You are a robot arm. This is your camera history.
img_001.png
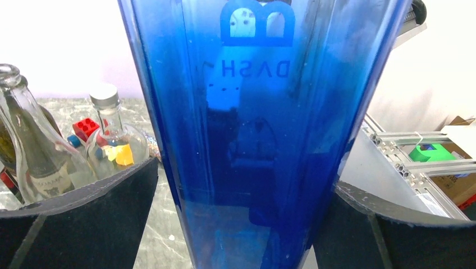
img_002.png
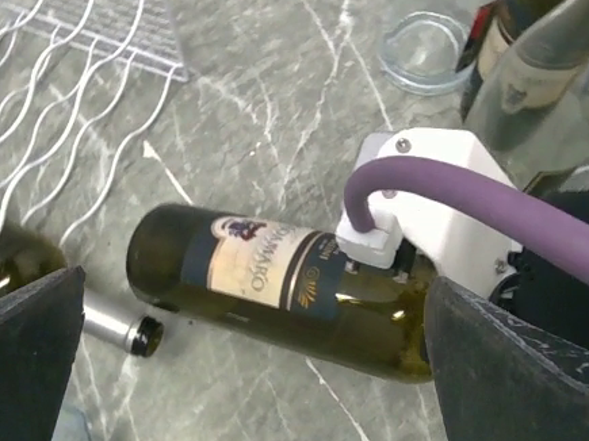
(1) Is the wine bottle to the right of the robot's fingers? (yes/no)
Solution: No.
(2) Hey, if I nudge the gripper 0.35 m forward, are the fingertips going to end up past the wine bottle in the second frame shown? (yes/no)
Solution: Yes.
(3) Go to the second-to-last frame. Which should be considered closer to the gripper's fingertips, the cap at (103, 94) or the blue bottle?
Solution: The blue bottle.
